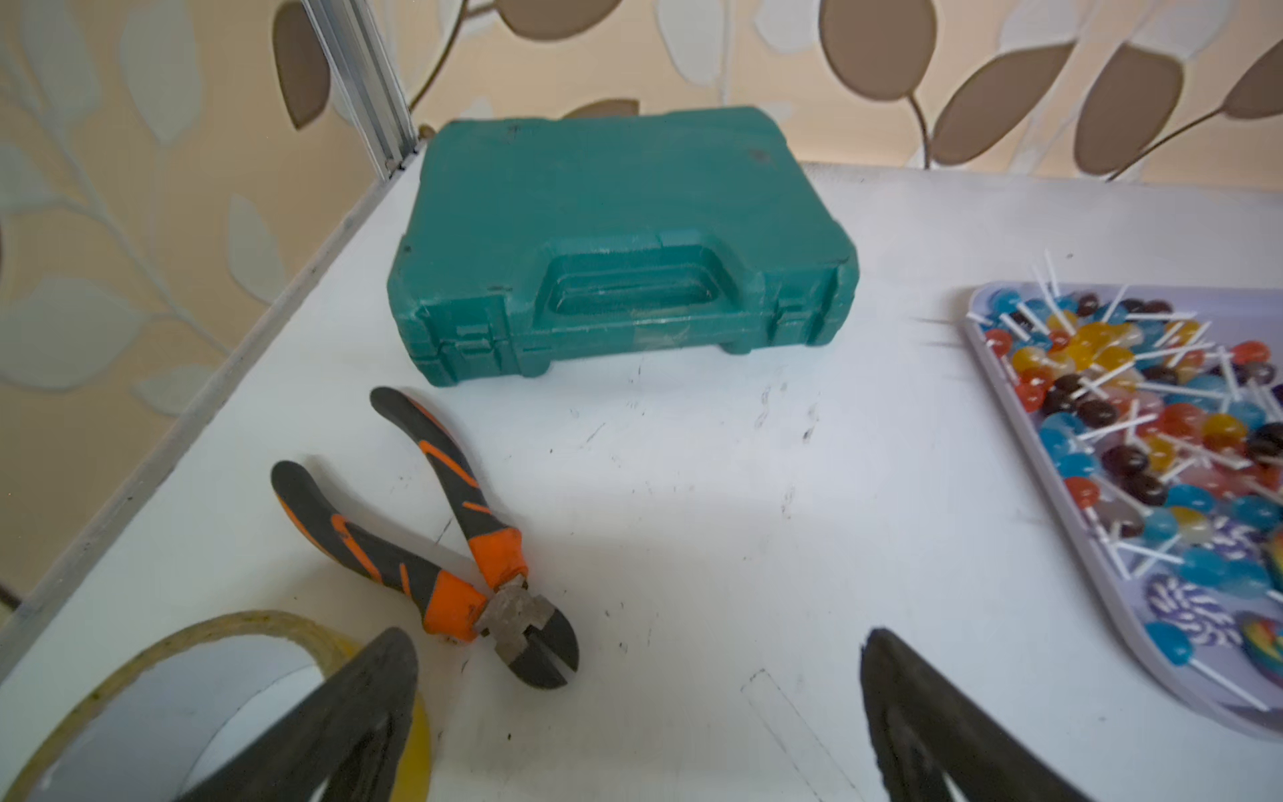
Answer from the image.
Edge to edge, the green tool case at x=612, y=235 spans 23 centimetres.
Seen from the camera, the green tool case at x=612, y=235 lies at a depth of 24 centimetres.
